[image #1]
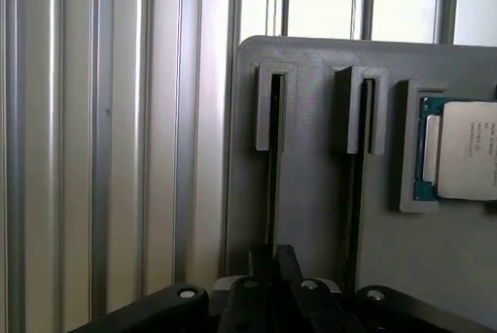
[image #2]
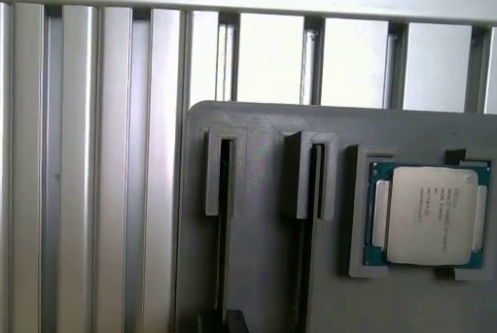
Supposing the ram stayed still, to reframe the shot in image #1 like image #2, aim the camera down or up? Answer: Up.
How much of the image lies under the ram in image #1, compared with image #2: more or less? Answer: More.
